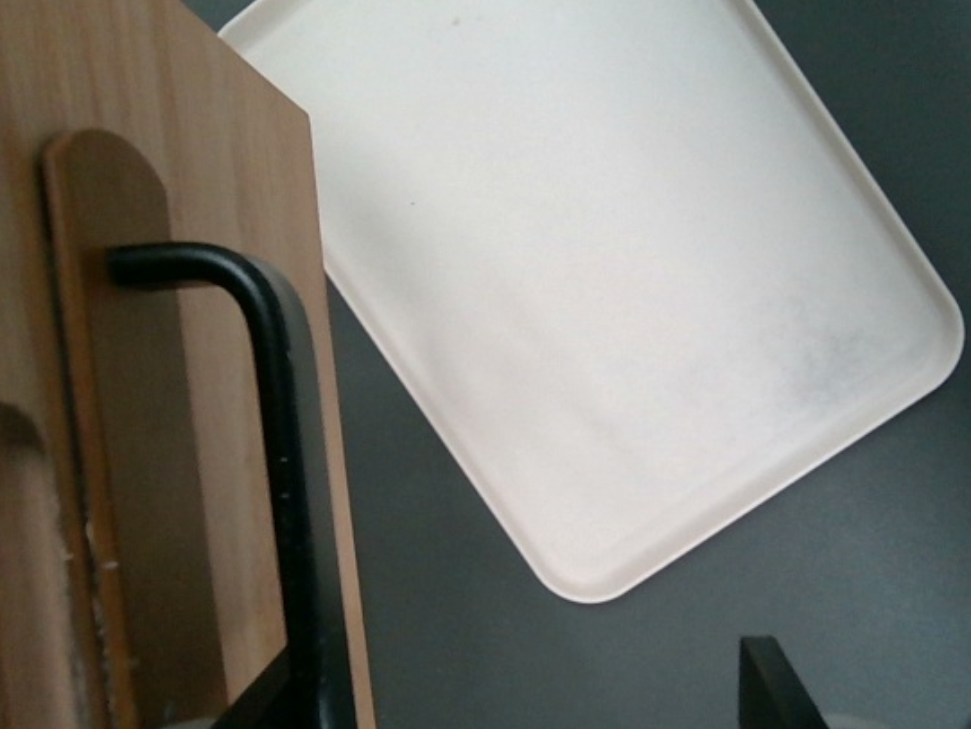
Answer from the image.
Give the along-axis distance from the fingertip plane to the tray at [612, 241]. Tell me briefly. About 240 mm, forward only.
left/right distance from the fingertips to the tray
Tell me briefly. About 30 mm right, I think.
What's the vertical misalignment between the gripper heading and the tray, seen in the wrist cam? Tell me briefly. Approximately 117 mm up.
